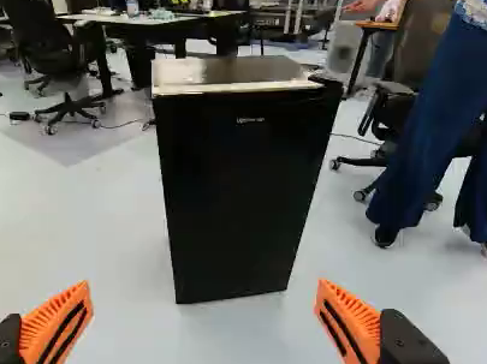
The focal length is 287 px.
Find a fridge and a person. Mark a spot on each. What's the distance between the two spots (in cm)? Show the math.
Fridge: at (246, 195), depth: about 84.0 cm
Person: at (481, 104), depth: about 94.8 cm
Difference in the image plane: about 87.8 cm
Depth difference = 94.8 - 84.0 = 10.8 cm
Straight-line distance = sqrt(difference in the image plane^2 + depth difference^2) = sqrt(87.8^2 + 10.8^2) = 88.5 cm
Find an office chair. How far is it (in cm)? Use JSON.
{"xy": [409, 68], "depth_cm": 146.5}
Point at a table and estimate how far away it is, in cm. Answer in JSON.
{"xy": [223, 14], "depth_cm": 220.8}
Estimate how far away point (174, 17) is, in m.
1.991
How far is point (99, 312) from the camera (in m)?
1.105
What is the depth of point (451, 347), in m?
0.994
